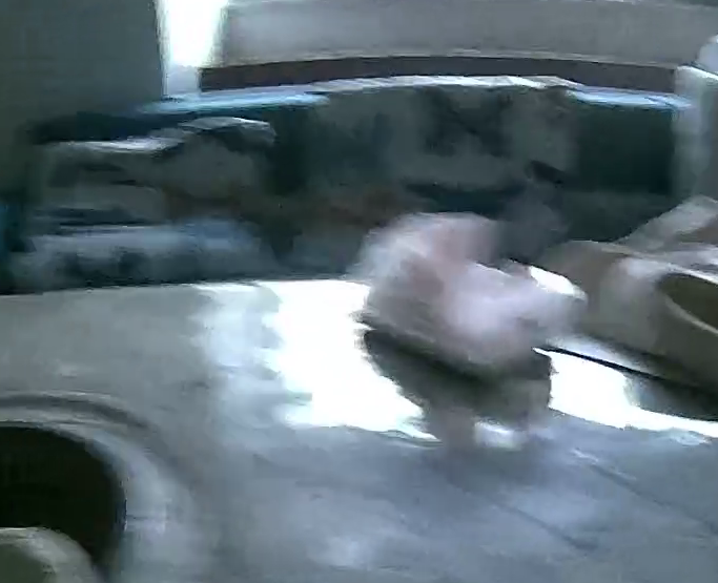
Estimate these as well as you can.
Query: What is the distance between the camera and the spot at pixel <509, 85>?
Result: 1753 millimeters
Query: Give the 3D distance separating the spot at pixel <615, 512> and the spot at pixel <691, 421>.
Result: 97 millimeters
Query: Which is the more faraway one, the spot at pixel <387, 268> or the spot at pixel <615, 512>?
Result: the spot at pixel <387, 268>
Query: From this vantage point, how far off is the spot at pixel <617, 268>?
Result: 485 millimeters
Query: Camera-to-spot at pixel <196, 358> range?
Result: 457 millimeters
